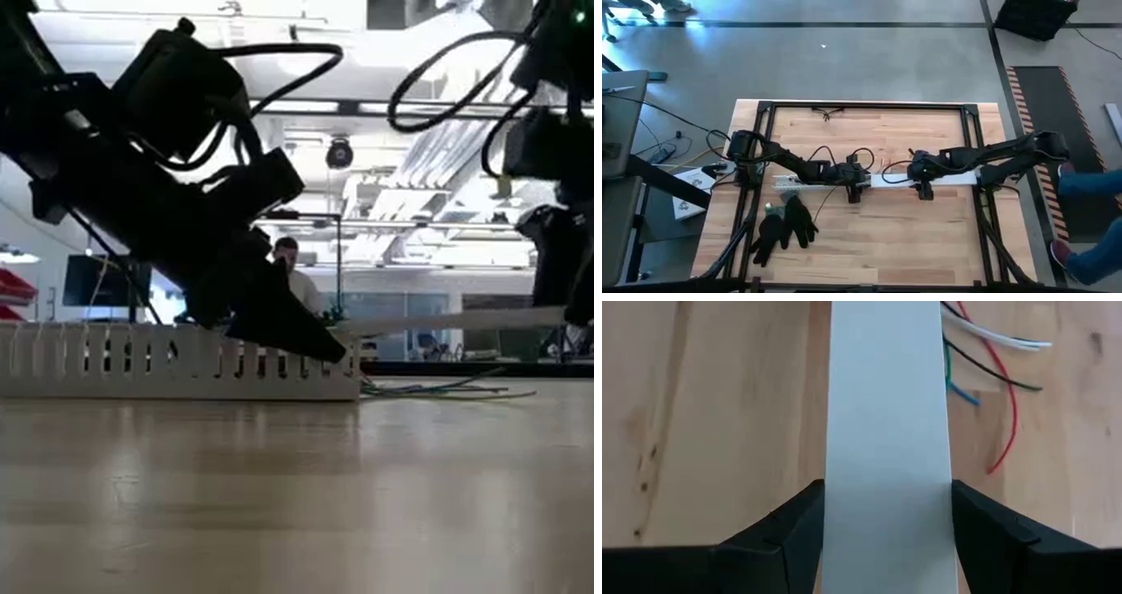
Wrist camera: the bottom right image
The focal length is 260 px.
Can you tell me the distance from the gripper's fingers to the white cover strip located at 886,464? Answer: Approximately 1.6 centimeters.
